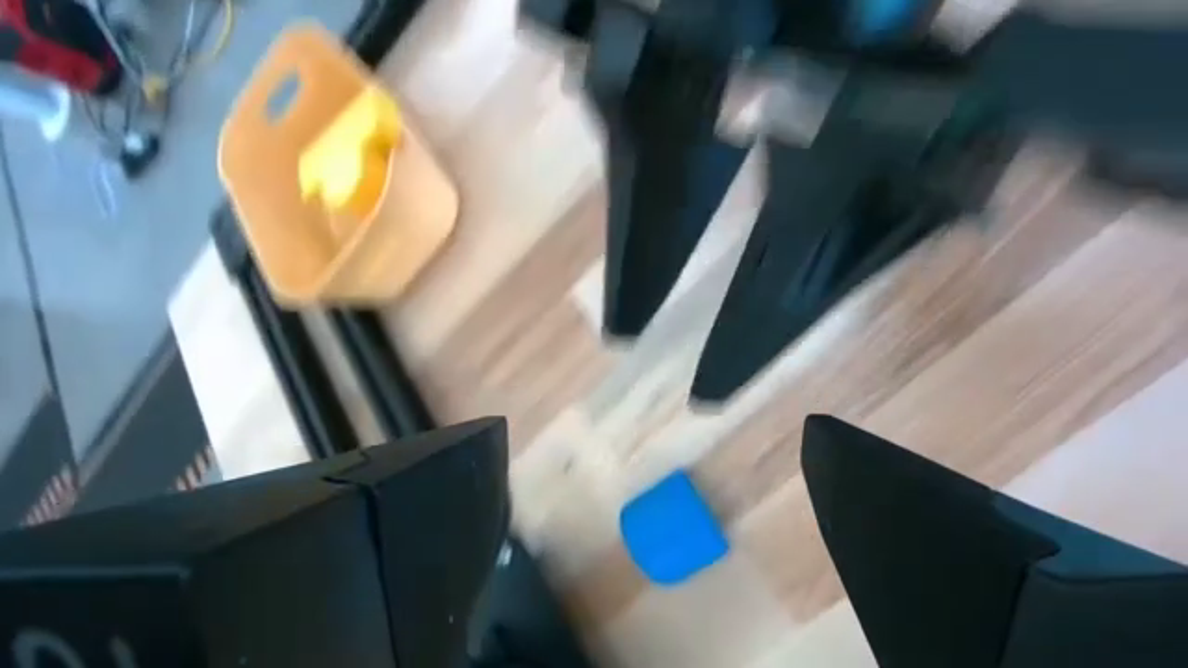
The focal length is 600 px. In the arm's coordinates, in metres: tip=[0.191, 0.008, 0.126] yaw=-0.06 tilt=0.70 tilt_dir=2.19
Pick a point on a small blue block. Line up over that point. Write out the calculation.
Small blue block: at (674, 539)
Where the gripper would land: (800, 446)
Error right in the picture ≈ -0.050 m
Error up in the picture ≈ -0.036 m
Picture right, in the arm's axes = (cos(yaw), sin(yaw)) = (cos(-0.06), sin(-0.06)) = (0.998, -0.060)
Picture up, in the arm's axes = (-sin(yaw), cos(yaw)) = (0.060, 0.998)
Move = error right × picture right + error up × picture up = -0.050 × (0.998, -0.060) + (-0.036) × (0.060, 0.998) = (-0.052, -0.033) m
Goal = tip + move = (0.191, 0.008) + (-0.052, -0.033) = (0.139, -0.025) m
Length of the move = √((-0.052)² + (-0.033)²) = 0.062 m
Lined up before the move (within 0.02 m)? 0.062 ≥ 0.02, so no
